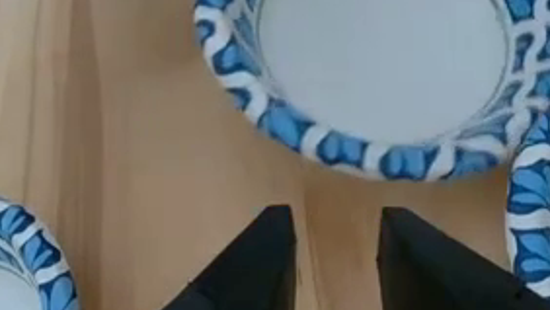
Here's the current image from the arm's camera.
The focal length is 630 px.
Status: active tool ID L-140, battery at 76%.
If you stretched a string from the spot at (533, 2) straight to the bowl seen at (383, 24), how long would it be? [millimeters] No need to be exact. 69
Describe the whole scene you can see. Round white dishes with blue patterned rims are spread over a wooden surface, with one near the top and others partly visible at the left and right edges. Two dark gripper fingers reach in from the bottom, with nothing held between them.
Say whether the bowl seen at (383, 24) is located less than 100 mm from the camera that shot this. nope
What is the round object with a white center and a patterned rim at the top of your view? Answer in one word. Plate
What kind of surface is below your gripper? It is a light brown wooden surface with visible grain.
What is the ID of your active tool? The active tool ID is L-140.
